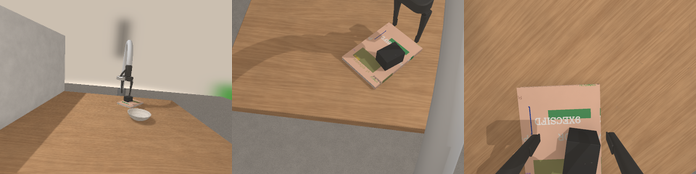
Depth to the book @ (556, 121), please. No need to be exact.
18 centimetres
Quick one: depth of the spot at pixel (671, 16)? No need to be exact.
17 centimetres
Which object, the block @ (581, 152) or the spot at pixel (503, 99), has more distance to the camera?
The spot at pixel (503, 99)
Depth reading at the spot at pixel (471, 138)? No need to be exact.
19 centimetres
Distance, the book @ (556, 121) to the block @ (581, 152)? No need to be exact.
6 centimetres
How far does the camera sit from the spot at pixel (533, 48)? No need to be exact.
18 centimetres
